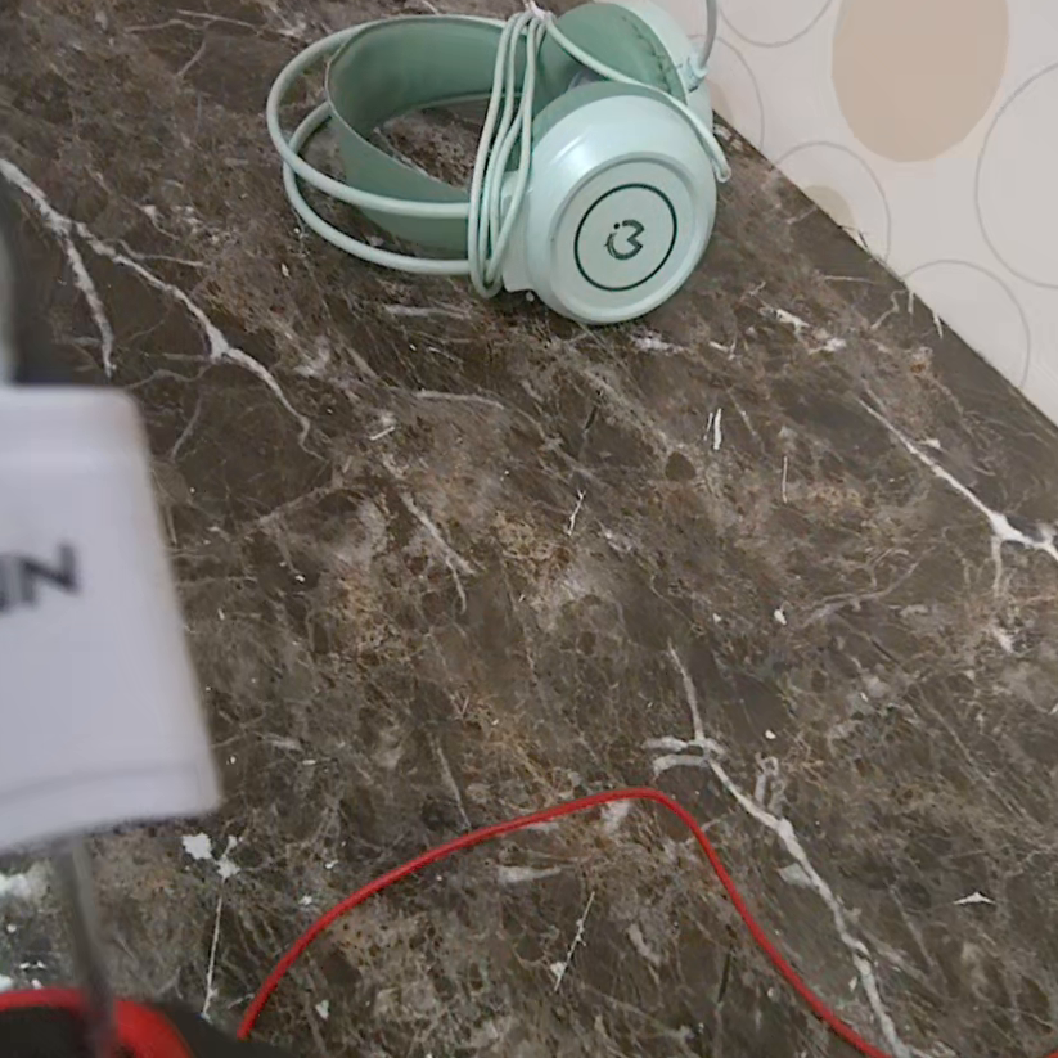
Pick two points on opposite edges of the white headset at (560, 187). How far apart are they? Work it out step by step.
Actual size ≈ 18.6 cm
Endpoints: (475, 17), (626, 319)
Size in the image = √((626 - 475)² + (319 - 17)²) = 338 px
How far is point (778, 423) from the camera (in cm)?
45.4
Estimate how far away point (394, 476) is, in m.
0.38
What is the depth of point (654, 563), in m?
0.39
